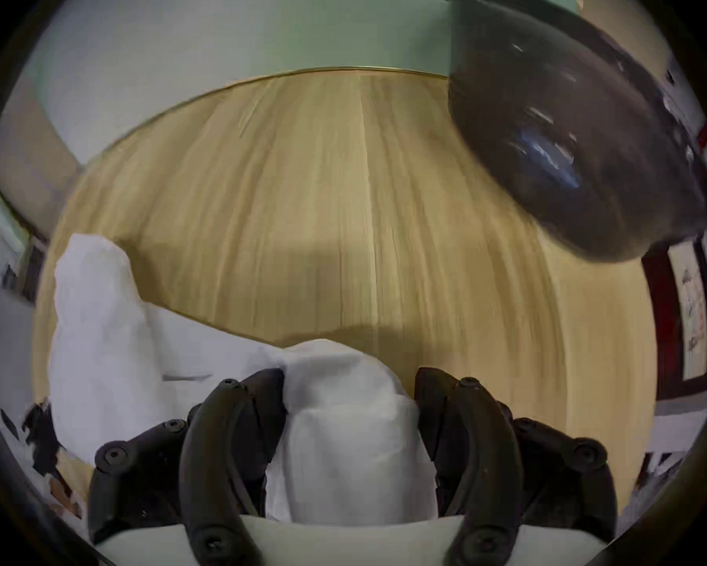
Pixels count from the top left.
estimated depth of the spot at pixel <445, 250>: 0.146m
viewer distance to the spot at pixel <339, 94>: 0.232m
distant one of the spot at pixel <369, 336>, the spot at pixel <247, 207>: The spot at pixel <247, 207>
